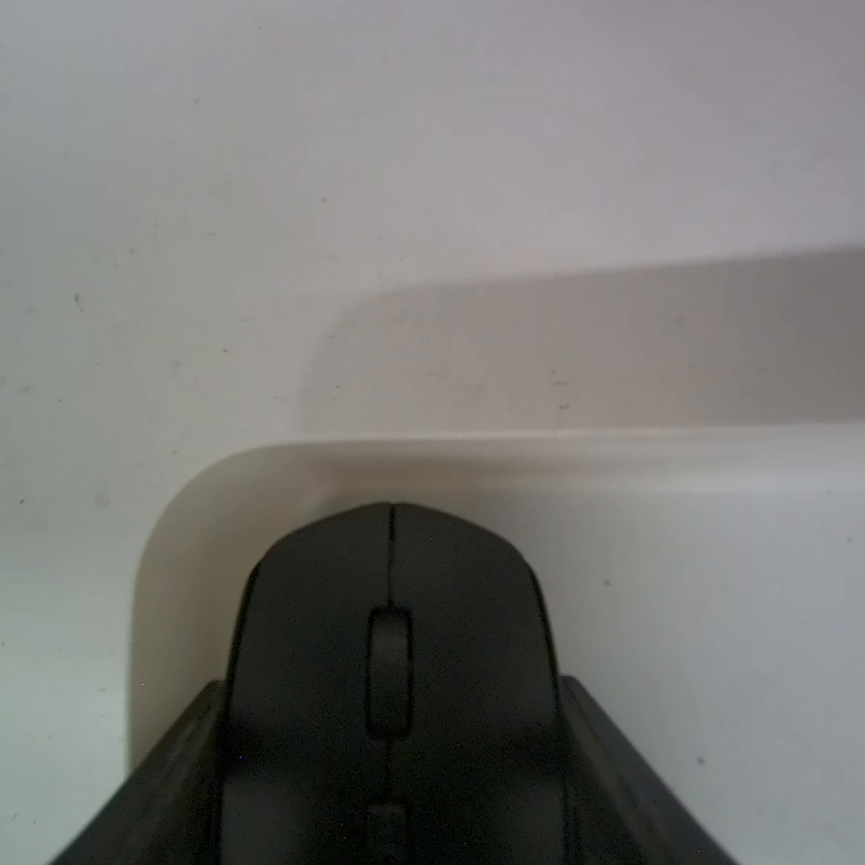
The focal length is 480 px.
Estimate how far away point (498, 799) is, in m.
0.072
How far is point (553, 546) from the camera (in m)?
0.105
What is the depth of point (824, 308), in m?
0.098
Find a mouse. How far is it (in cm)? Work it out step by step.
Location: (393, 755)
Edges: (226, 683), (559, 683)
Size in pixels = 559 - 226 = 333 px
True size ~ 5.3 cm
Distance = focal length * true size / size in pixels = 480 * 5.3 / 333 = 7.6 cm
